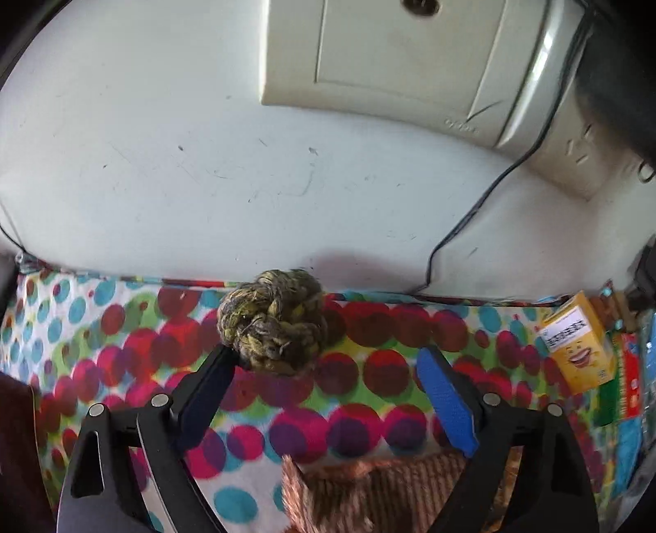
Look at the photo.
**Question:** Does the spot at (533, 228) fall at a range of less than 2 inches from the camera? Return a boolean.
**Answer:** False

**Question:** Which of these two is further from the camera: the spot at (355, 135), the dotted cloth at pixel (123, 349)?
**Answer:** dotted cloth at pixel (123, 349)

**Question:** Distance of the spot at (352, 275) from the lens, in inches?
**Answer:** 6.1

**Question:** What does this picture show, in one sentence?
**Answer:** A robot gripper's two black jaws reach over a colourful dotted cloth that has a knotted rope ball, a crumpled brown striped item and some small packages on it.

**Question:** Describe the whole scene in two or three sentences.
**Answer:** A brightly coloured polka-dot cloth lies against a scuffed white surface, with a beige electrical fitting and a thin dark cable above it. A greenish woven rope ball sits at the cloth's far edge, with a crumpled brown striped item nearer the camera and a yellow box among other colourful packages on the right. Two black gripper jaws, one with a blue pad showing, extend in from the bottom.

